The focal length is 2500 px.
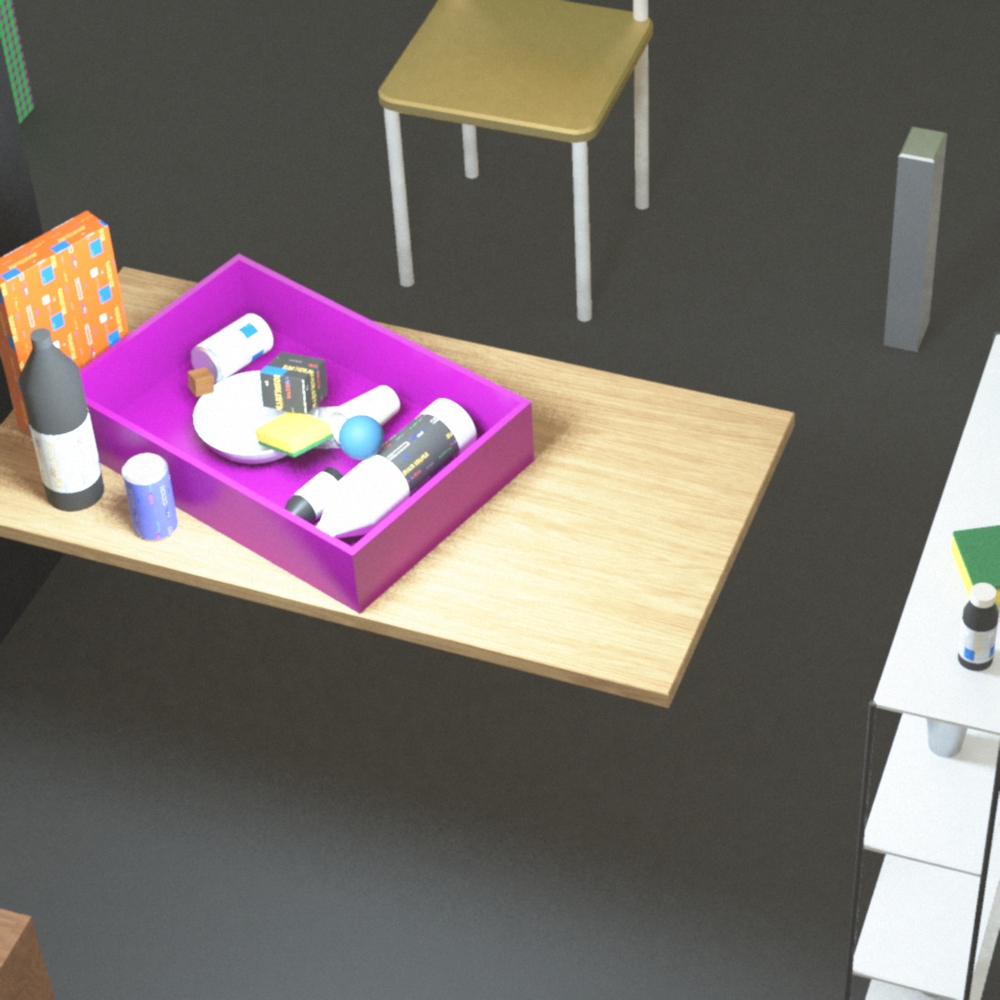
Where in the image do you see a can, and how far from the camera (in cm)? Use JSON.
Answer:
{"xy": [233, 347], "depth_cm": 386.4}

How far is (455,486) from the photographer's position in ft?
11.952

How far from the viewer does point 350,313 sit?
3.882m

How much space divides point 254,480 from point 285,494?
0.194 feet

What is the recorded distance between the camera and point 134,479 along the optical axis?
362.8 cm

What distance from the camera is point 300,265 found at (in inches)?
202.40

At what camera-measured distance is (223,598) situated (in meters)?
4.463

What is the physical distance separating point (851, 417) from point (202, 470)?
1.551m

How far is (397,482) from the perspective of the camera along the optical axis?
3.670 m

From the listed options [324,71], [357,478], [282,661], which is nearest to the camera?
[357,478]

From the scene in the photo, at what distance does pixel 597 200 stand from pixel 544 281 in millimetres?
287

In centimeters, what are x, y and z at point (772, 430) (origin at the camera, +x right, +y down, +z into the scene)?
(41.6, -10.6, 382.2)

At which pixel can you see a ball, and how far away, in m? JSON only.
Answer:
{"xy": [361, 436], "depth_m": 3.656}

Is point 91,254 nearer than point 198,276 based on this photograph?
Yes

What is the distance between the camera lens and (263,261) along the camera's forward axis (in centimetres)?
515.6

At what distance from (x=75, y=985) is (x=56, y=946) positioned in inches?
3.32

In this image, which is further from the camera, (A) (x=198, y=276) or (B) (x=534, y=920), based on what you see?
(A) (x=198, y=276)

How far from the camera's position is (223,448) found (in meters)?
3.827

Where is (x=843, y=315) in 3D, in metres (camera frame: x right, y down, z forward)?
(0.679, -0.364, 4.948)
